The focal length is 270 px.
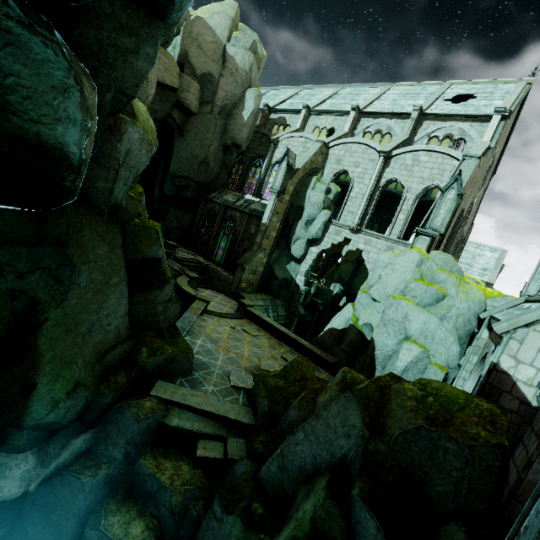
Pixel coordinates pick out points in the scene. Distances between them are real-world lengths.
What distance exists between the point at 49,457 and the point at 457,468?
9247 millimetres

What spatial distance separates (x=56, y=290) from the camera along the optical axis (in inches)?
269

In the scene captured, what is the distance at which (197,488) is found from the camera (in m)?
7.51

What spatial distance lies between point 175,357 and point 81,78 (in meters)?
8.48

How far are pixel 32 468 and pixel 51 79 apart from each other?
8331 millimetres

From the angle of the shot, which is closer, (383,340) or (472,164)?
(383,340)

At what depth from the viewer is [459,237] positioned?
27219 millimetres

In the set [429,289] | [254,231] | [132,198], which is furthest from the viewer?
[254,231]

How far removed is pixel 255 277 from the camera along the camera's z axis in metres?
23.9

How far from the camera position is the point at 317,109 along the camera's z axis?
29.9 meters

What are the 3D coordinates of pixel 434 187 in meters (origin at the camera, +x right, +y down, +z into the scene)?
(12.07, -6.02, 19.75)

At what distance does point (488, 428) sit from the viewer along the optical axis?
4980 millimetres

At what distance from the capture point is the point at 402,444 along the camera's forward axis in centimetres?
530

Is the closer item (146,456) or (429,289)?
(146,456)

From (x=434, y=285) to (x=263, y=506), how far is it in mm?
12192

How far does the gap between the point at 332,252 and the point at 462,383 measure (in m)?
29.9

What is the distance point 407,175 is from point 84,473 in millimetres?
24276

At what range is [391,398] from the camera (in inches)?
233

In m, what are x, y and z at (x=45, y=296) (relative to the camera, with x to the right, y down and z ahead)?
(-5.56, 0.66, 6.68)

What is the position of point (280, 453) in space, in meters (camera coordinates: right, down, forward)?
(0.26, 4.50, 6.62)

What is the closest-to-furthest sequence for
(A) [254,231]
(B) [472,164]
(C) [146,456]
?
(C) [146,456] → (B) [472,164] → (A) [254,231]

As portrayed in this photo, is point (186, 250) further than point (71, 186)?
Yes

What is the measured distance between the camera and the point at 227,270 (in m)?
25.0
